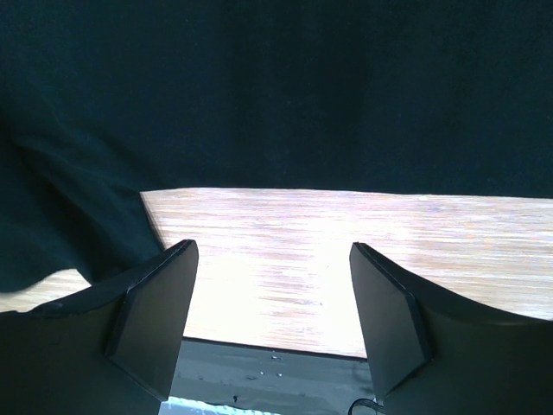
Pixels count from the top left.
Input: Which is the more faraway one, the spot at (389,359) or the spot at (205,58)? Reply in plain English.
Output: The spot at (205,58) lies farther out.
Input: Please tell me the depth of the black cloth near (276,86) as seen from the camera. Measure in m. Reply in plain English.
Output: 0.176 meters or so.
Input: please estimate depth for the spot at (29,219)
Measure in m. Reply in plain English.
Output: Its depth is about 0.247 meters.
